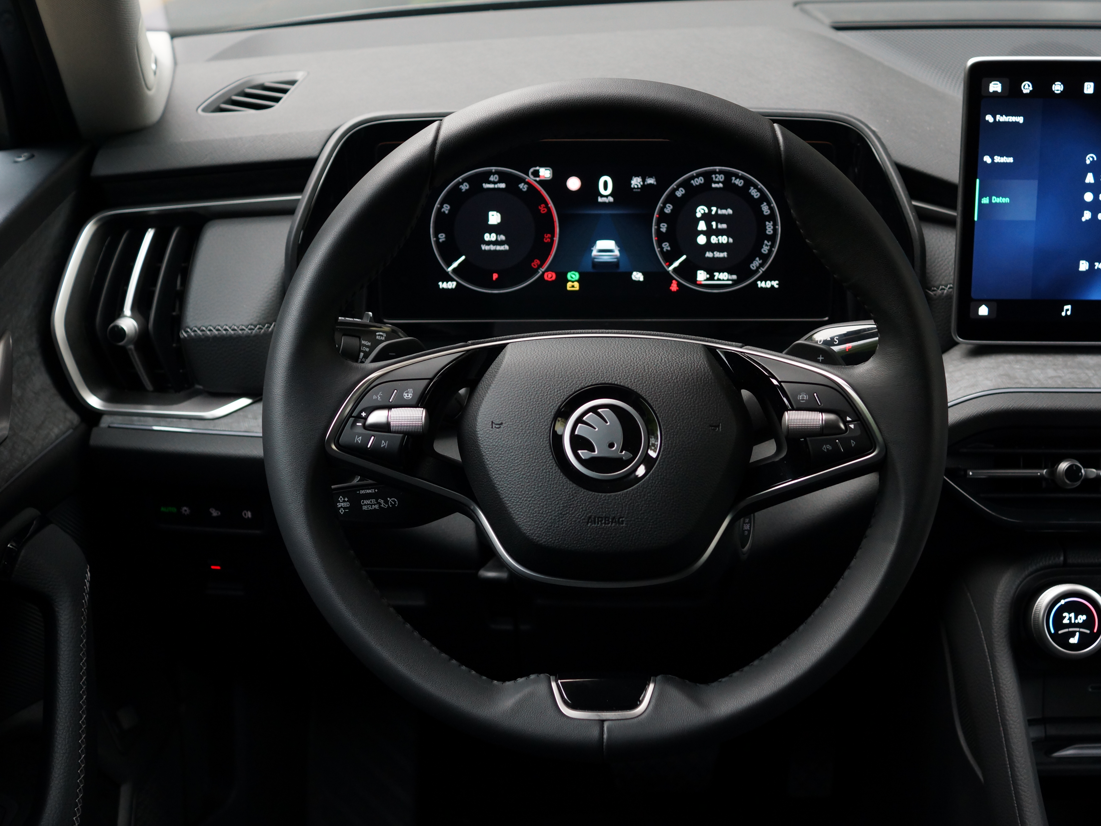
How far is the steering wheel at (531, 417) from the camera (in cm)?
99.0
